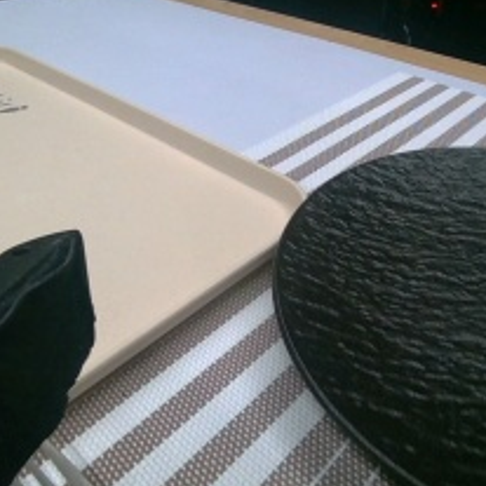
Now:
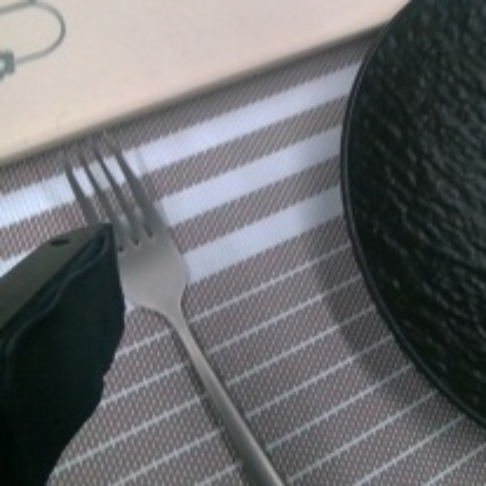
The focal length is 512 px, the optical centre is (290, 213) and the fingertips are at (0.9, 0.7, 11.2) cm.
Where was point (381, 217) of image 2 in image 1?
[357, 388]
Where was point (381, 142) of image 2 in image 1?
[322, 324]
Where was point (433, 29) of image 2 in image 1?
[322, 227]
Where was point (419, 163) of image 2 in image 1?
[369, 330]
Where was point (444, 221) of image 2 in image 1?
[426, 372]
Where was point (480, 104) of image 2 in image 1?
[397, 267]
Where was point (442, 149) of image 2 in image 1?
[385, 312]
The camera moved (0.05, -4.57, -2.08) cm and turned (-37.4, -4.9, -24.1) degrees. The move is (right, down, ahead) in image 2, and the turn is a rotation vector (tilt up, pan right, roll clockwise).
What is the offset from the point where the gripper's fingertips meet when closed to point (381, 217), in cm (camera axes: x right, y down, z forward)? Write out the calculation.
Same point in image 1: (357, 388)
Lens distortion: small
With the camera's turn undone = (357, 388) rotated by (37.4, 4.9, 24.1) degrees = (395, 74)
Disparity in y = 74 - 217 = -143 px
Pixels from centre = 74 - 213 = -139 px
Depth = (focal length * move down - pixels from centre * move ahead) / disparity = (512 * (-4.57) - (-139) * (-2.08)) / (-143) = (-2339.84 - 289.12) / (-143) = -2628.96 / (-143) = 18.4 cm
Right of the camera = (x - centre x) * depth / focal length = (381 - 290) * 18.4 / 512 = 3.3 cm
Down from the camera = (y - centre y) * depth / focal length = (217 - 213) * 18.4 / 512 = 0.1 cm
From the fingertips = (right, down, depth) - fingertips = (3.3, 0.1, 18.4) - (0.9, 0.7, 11.2) = (2.4, -0.6, 7.2) cm
Between the fingers? no
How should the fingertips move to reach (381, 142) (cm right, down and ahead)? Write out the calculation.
Same point in image 1: (322, 324)
Lens distortion: small
With the camera's turn undone = (322, 324) rotated by (37.4, 4.9, 24.1) degrees = (394, -3)
Disparity in y = -3 - 142 = -145 px
Pixels from centre = -3 - 213 = -216 px
Depth = (focal length * move down - pixels from centre * move ahead) / disparity = (512 * (-4.57) - (-216) * (-2.08)) / (-145) = (-2339.84 - 449.28) / (-145) = -2789.12 / (-145) = 19.2 cm
Right of the camera = (x - centre x) * depth / focal length = (381 - 290) * 19.2 / 512 = 3.4 cm
Down from the camera = (y - centre y) * depth / focal length = (142 - 213) * 19.2 / 512 = -2.7 cm
From the fingertips = (right, down, depth) - fingertips = (3.4, -2.7, 19.2) - (0.9, 0.7, 11.2) = (2.5, -3.4, 8.0) cm
Between the fingers? no
